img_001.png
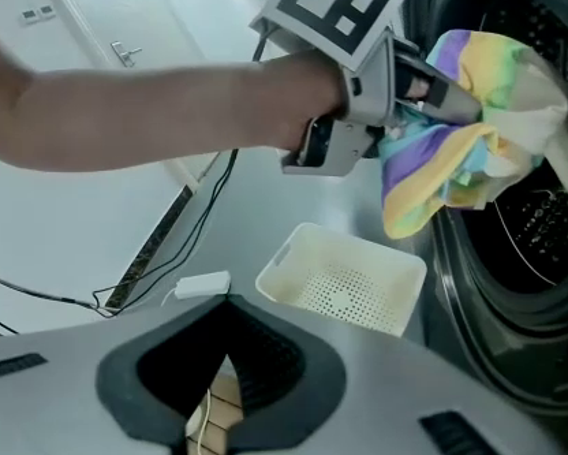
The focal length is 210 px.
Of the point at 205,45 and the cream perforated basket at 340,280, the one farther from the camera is the point at 205,45.
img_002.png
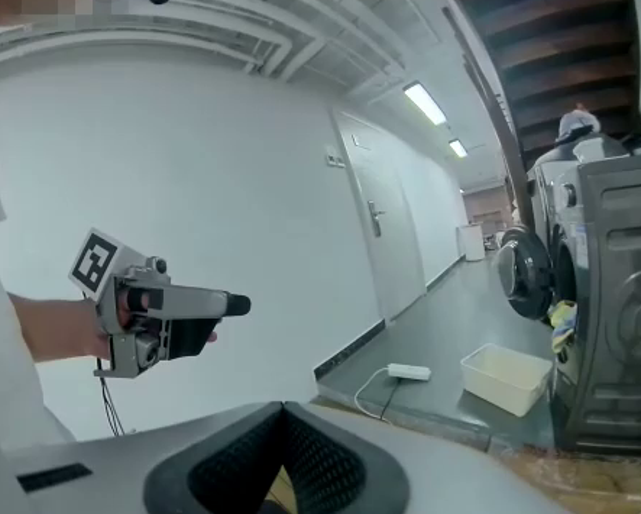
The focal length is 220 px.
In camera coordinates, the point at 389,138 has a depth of 2859mm.
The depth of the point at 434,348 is 1350mm.
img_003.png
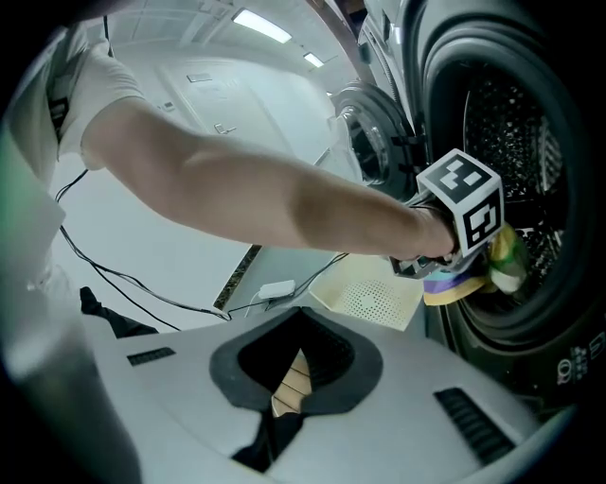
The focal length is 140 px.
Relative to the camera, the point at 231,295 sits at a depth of 1056mm.
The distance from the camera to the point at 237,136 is 1187mm.
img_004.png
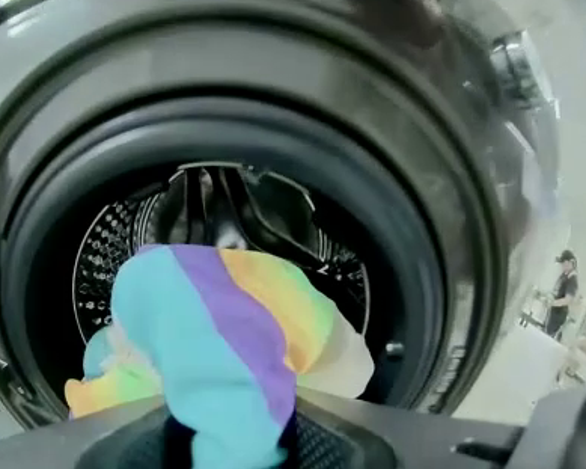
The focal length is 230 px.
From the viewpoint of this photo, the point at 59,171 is 92mm away.
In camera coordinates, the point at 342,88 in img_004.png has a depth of 119mm.
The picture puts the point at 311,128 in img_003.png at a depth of 2526mm.
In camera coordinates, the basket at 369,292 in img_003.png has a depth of 580mm.
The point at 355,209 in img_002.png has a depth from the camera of 1897mm.
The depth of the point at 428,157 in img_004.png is 137mm.
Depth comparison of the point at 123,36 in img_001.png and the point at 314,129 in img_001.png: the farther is the point at 123,36 in img_001.png.
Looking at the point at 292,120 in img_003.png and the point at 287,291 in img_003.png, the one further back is the point at 292,120 in img_003.png.
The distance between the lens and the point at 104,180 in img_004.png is 105mm.
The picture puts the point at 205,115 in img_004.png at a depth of 109mm.
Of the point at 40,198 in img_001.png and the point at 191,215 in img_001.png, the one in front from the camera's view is the point at 40,198 in img_001.png.
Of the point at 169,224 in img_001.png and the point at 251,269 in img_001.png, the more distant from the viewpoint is the point at 169,224 in img_001.png.
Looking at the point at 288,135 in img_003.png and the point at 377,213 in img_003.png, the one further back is the point at 288,135 in img_003.png.
